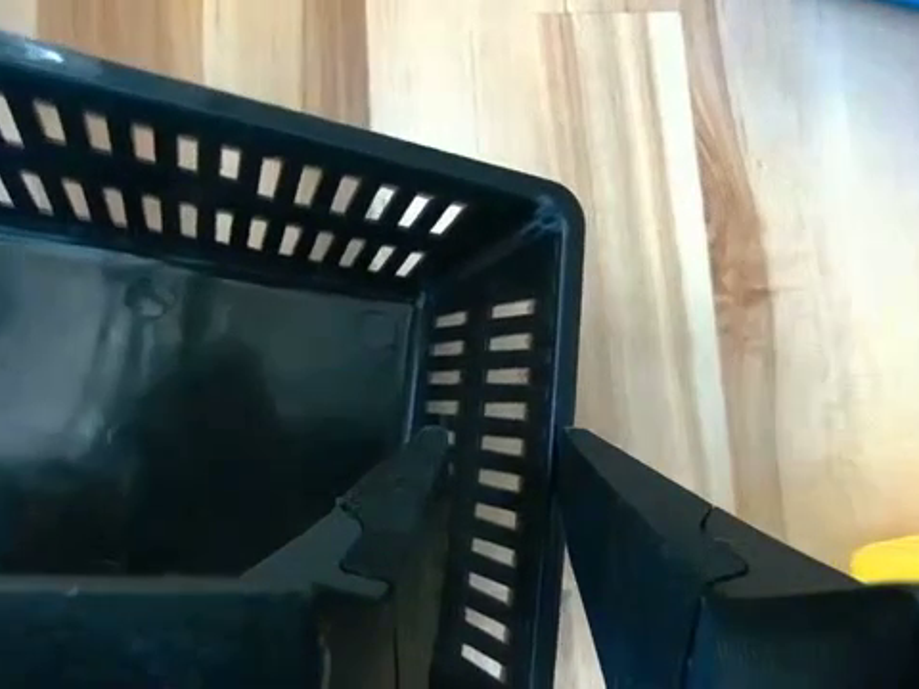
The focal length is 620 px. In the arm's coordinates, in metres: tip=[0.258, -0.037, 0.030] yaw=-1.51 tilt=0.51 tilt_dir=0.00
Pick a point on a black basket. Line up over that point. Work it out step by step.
Black basket: pixel (90, 190)
Going straight down, the gripper lands at: (515, 458)
Error right in the picture ~ -0.081 m
Error up in the picture ~ 0.051 m
Picture right, in the arm's axes = (cos(yaw), sin(yaw)) = (cos(-1.51), sin(-1.51)) = (0.061, -0.998)
Picture up, in the arm's axes = (-sin(yaw), cos(yaw)) = (0.998, 0.061)
Move = error right * picture right + error up * picture up = -0.081 * (0.061, -0.998) + 0.051 * (0.998, 0.061) = (0.046, 0.084) m
Goal = tip + move = (0.258, -0.037) + (0.046, 0.084) = (0.304, 0.047) m
Distance to move = sqrt(0.046**2 + 0.084**2) = 0.096 m
Lined up to begin with (within 0.02 m)? 0.096 >= 0.02, so no
